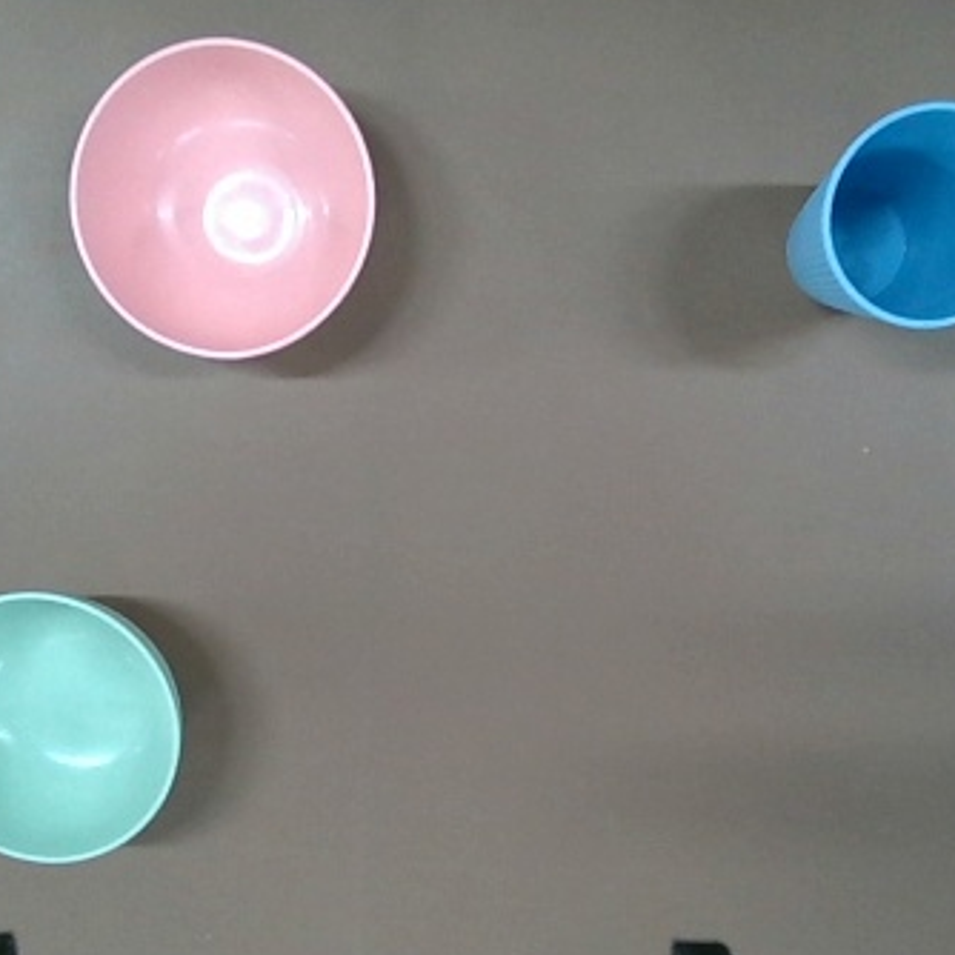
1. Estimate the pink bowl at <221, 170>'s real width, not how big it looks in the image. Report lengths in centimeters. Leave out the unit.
13.5
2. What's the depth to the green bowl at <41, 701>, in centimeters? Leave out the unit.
57.8
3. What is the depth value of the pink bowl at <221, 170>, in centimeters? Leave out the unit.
52.0
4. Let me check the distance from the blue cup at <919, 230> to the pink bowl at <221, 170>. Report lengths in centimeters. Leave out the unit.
32.3
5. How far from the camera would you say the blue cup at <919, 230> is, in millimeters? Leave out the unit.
500
